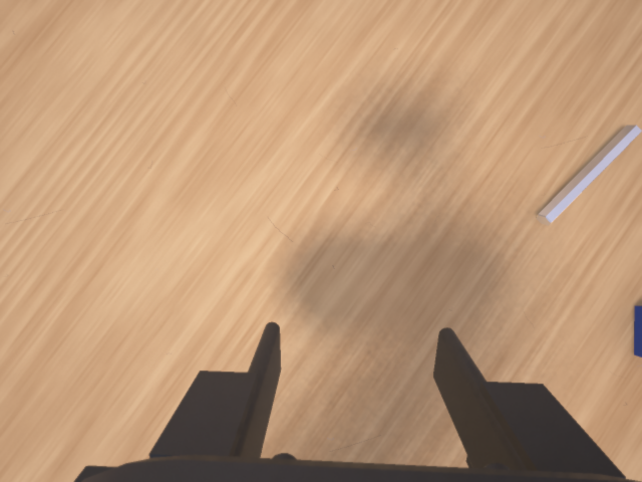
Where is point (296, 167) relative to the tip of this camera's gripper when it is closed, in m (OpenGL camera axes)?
(-0.027, 0.081, -0.060)

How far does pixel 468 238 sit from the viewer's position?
0.179m

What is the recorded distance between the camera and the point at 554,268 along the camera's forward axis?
7.15 inches

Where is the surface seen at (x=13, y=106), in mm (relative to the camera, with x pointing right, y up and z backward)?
(-163, 71, -164)

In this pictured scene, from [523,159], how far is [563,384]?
0.133 meters

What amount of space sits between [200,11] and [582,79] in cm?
22.5

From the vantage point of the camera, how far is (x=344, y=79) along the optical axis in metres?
0.176

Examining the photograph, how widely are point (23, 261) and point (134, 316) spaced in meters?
0.064

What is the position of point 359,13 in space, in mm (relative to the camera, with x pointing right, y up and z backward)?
(22, 130, -177)

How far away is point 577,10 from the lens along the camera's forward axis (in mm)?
185

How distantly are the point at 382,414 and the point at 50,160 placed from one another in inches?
8.94

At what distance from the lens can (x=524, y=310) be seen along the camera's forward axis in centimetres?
18.0

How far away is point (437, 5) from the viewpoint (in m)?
0.180

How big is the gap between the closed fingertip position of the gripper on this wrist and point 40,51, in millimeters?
222

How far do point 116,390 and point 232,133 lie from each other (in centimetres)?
15.1

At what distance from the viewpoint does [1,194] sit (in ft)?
0.536

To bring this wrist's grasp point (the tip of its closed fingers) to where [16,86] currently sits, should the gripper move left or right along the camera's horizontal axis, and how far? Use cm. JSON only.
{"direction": "left", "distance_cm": 17.5}

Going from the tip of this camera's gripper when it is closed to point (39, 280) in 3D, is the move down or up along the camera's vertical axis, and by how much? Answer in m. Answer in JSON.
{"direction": "up", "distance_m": 0.019}

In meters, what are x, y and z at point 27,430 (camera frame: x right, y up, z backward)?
(-0.153, -0.099, -0.162)

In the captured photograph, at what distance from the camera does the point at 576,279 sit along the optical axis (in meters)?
0.182

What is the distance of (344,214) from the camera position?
0.174 metres

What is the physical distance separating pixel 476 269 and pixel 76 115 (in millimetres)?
236
